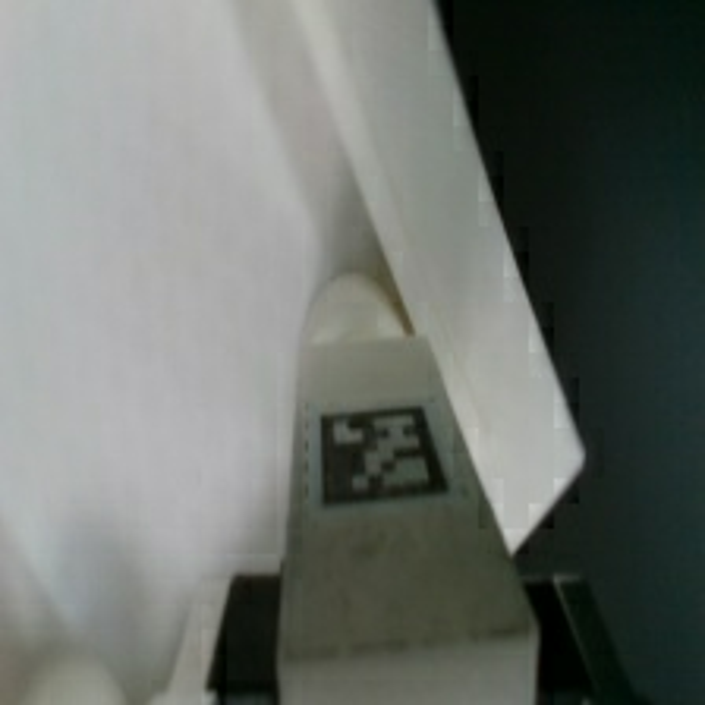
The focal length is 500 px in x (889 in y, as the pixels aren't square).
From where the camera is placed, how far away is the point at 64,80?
0.14 meters

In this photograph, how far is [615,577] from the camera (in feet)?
0.57

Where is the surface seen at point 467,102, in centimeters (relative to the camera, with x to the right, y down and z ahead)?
(3.3, -4.1, 14.8)

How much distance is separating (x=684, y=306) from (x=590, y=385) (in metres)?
0.03

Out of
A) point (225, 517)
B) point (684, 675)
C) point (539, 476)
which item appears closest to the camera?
point (539, 476)

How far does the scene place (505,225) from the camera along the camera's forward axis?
15.4 centimetres

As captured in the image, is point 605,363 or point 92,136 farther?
point 605,363

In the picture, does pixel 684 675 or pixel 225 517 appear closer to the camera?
pixel 225 517

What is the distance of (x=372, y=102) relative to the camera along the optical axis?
118mm

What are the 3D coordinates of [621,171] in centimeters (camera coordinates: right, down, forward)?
(8.2, -3.1, 15.5)

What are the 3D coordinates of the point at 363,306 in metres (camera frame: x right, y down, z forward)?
(0.002, -0.006, 0.130)

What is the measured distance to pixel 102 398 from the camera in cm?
14.9

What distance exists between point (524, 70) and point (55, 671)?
0.18 meters

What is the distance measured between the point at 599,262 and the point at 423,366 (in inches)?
3.61

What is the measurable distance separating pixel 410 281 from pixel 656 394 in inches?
3.84

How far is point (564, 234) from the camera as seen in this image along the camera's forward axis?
157 mm

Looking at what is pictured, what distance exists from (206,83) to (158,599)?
0.09 meters

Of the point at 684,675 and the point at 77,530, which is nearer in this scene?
the point at 77,530

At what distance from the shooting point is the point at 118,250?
0.470ft

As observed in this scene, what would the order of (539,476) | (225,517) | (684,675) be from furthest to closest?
(684,675)
(225,517)
(539,476)

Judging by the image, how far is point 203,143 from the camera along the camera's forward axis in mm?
141

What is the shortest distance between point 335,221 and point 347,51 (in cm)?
3.6

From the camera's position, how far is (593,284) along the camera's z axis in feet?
0.52
